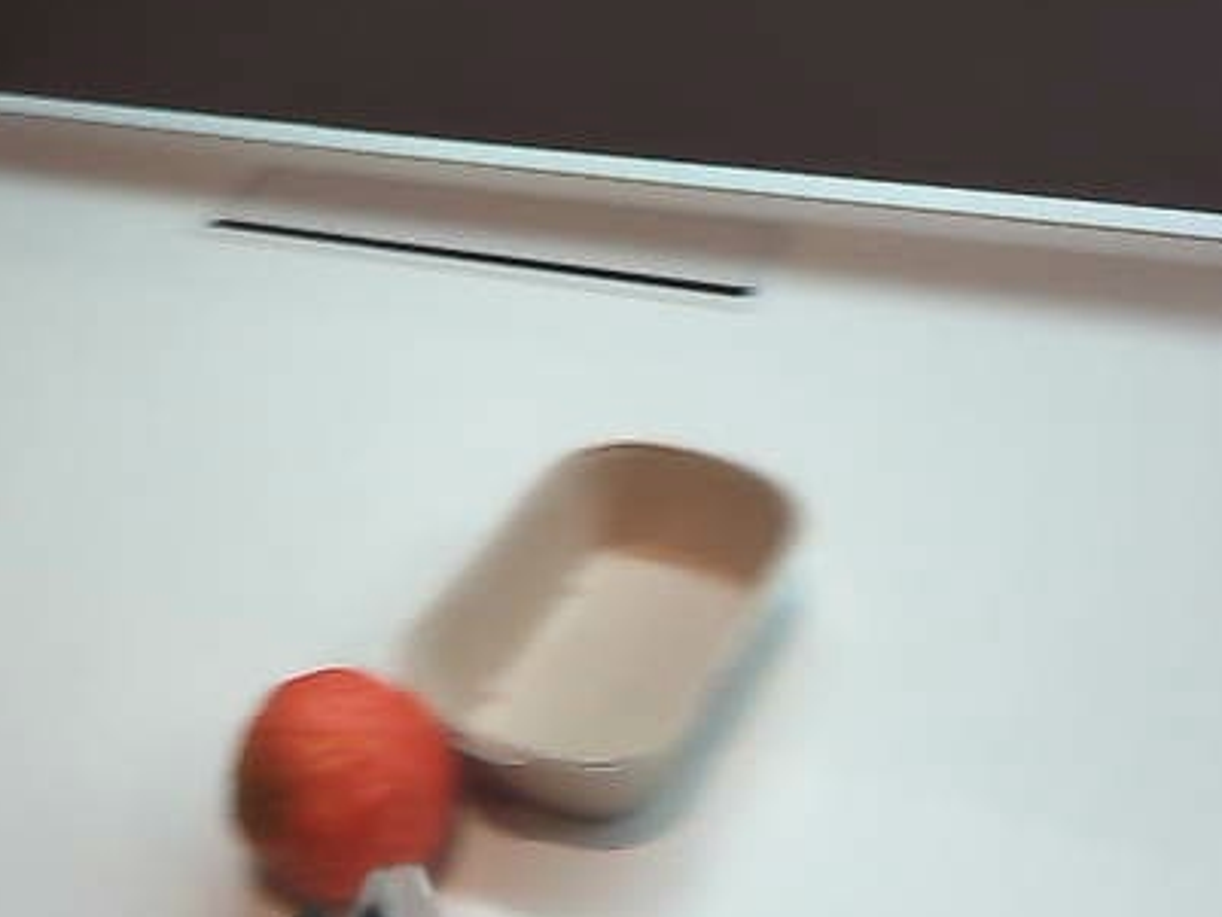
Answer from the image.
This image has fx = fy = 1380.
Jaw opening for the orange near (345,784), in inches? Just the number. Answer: 2.9
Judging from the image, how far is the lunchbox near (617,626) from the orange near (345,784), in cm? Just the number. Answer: 17.3
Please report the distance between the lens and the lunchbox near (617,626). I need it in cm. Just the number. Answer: 57.9
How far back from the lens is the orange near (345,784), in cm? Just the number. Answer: 44.0
